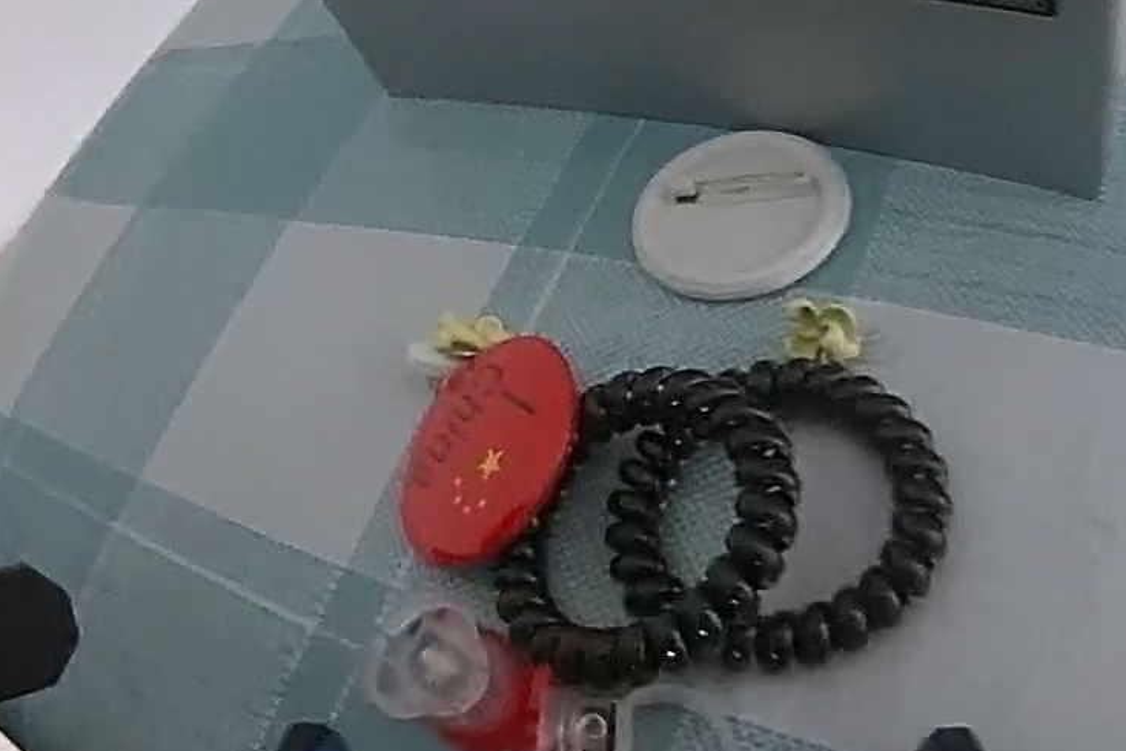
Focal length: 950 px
Centring the grey open box @ 764,6 horizontally in the photo means moving it to the left.
The way the grey open box @ 764,6 must go, vertically in the frame, to land at the white round badge @ 742,214 is down.
from the camera's view, the red China badge @ 489,447 is, relative to the grey open box @ 764,6, on the left.
To get the white round badge @ 742,214 to the position of the red China badge @ 489,447, move it in camera terms 1.7 in to the left, 1.8 in down and 0.8 in back.
